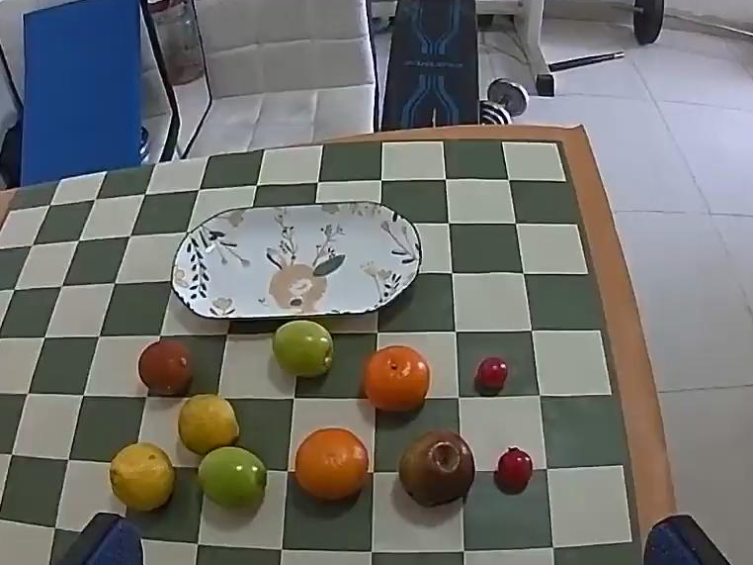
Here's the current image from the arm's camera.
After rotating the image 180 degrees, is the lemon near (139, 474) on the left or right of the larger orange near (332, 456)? right
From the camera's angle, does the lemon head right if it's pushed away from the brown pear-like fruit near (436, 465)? no
